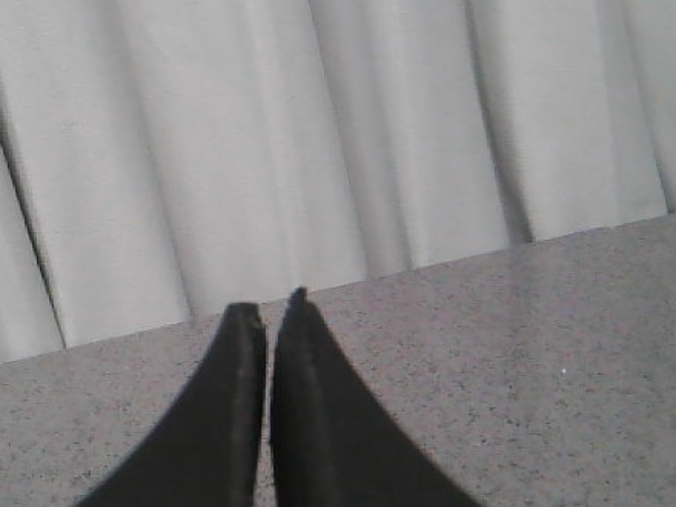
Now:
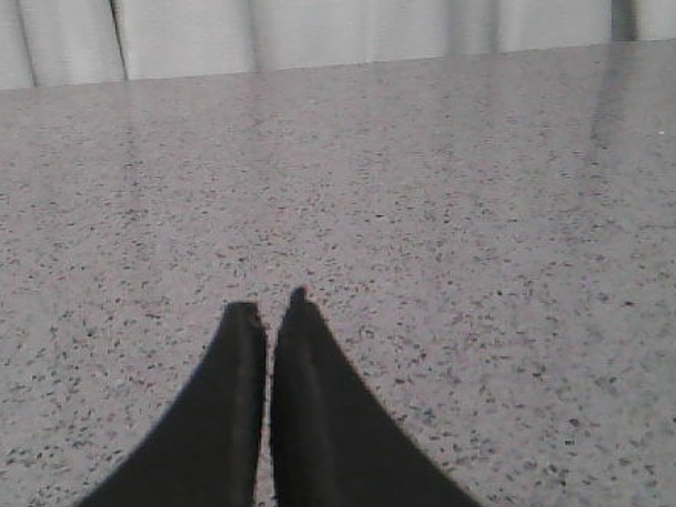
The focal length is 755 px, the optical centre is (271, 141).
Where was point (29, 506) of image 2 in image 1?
out of view
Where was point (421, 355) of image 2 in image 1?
out of view
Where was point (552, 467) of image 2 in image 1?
out of view
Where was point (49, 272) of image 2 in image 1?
out of view
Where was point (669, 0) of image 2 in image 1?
[552, 202]
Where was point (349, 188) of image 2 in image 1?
hidden
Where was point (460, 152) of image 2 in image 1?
hidden
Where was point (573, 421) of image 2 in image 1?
out of view
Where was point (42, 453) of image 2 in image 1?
out of view
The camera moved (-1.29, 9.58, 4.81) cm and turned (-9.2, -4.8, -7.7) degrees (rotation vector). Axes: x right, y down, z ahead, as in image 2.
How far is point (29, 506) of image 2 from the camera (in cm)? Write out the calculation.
Same point in image 1: out of view, so can't triangulate
Estimated depth ≈ 21.4 cm
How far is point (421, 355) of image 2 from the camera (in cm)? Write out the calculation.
Same point in image 1: out of view, so can't triangulate
Estimated depth ≈ 26.3 cm
